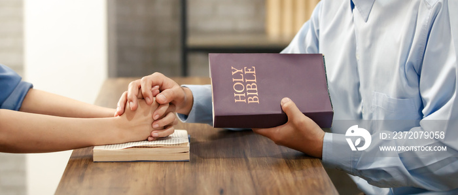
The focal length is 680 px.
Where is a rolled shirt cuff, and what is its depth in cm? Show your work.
Position in the image: (337, 153)
Edges: (325, 133), (353, 174)
Size in the image = √((353 - 325)² + (174 - 133)²) = 50 px
Real size ≈ 9.3 cm
Distance = focal length × real size / size in the image = 680 × 9.3 / 50 = 126.5 cm
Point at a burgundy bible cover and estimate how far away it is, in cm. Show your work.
Position in the image: (267, 88)
Edges: (211, 89), (328, 90)
Size in the image = √((328 - 211)² + (90 - 89)²) = 117 px
Real size ≈ 21.2 cm
Distance = focal length × real size / size in the image = 680 × 21.2 / 117 = 123.2 cm
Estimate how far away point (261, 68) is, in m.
1.269
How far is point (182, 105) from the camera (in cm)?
142.0
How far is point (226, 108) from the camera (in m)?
1.210
